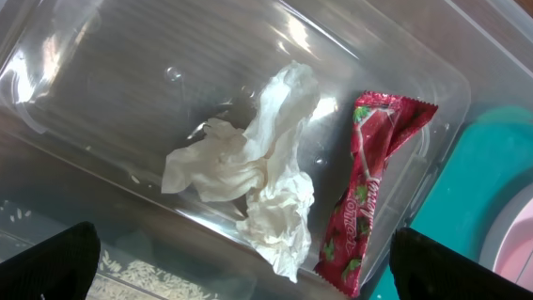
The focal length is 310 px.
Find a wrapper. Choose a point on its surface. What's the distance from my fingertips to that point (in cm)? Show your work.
Where the fingertips would meet: at (243, 239), depth ~ 9.5 cm
Wrapper: at (368, 187), depth ~ 19.5 cm
Ahead = object depth - fingertip depth = 19.5 - 9.5 = 10.0 cm
Right of the fingertips ~ 7.9 cm
Down from the fingertips ~ 0.2 cm
Distance = sqrt(ahead**2 + right**2 + down**2) = sqrt(10.0**2 + 7.9**2 + 0.2**2) = 12.7 cm
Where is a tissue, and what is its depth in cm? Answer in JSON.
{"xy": [259, 173], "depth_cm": 16.7}
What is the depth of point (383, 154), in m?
0.200
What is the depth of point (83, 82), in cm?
19.3
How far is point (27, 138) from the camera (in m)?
0.191
